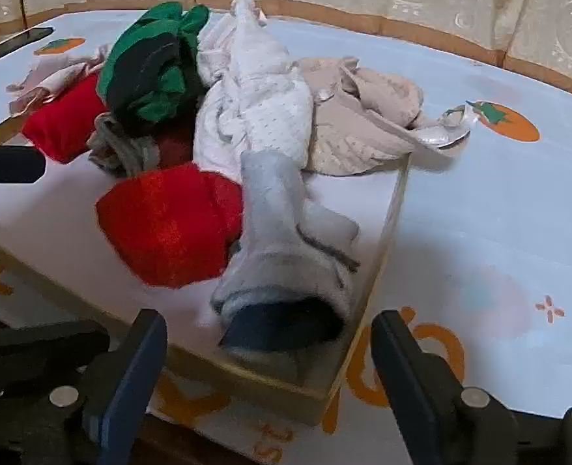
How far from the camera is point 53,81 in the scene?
0.25 meters

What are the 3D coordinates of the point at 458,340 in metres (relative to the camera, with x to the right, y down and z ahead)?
(0.087, 0.054, 0.183)

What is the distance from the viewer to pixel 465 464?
0.199ft

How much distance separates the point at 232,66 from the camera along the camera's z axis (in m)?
0.22

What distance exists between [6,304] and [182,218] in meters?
0.11

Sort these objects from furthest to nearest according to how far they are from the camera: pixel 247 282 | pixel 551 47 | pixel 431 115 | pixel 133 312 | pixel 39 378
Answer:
pixel 551 47 > pixel 431 115 > pixel 133 312 > pixel 247 282 > pixel 39 378

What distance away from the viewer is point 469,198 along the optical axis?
26.7 cm

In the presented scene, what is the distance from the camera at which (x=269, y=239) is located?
154 millimetres

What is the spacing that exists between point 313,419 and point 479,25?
0.56 meters

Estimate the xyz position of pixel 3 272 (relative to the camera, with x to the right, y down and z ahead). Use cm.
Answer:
(-16.3, 2.6, 19.0)

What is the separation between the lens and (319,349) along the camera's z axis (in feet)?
0.56

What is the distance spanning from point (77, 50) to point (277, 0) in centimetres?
31.8

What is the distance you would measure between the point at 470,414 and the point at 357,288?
13.2cm

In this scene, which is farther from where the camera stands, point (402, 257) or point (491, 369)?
point (402, 257)

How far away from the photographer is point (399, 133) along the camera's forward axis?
22.9 cm

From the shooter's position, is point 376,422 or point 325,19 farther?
point 325,19

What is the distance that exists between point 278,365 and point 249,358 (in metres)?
0.01

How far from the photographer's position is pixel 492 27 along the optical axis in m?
0.47

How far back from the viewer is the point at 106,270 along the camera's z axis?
0.666 ft

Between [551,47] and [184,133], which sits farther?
[551,47]

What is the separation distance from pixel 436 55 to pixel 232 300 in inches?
19.74

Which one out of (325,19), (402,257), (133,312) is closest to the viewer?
(133,312)

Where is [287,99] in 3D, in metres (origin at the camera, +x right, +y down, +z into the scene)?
(0.001, -0.078, 0.227)
